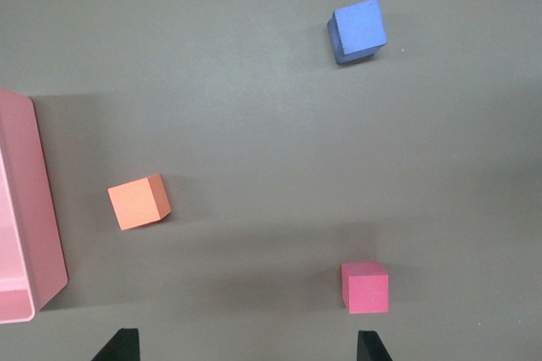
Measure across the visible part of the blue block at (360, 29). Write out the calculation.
Physical span ≈ 7.3 cm
Edges: (330, 38), (383, 24)
Apparent span = √((383 - 330)² + (38 - 24)²) = 55 px
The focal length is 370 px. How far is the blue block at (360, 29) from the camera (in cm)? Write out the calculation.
Distance from the camera = focal length × physical span / apparent span = 370 × 7.3 / 55 = 49.1 cm
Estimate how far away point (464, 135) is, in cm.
56.3
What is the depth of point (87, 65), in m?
0.54
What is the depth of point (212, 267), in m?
0.60
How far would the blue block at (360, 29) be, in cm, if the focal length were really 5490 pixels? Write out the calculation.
Distance from the camera = focal length × physical span / apparent span = 5490 × 7.3 / 55 = 728.7 cm
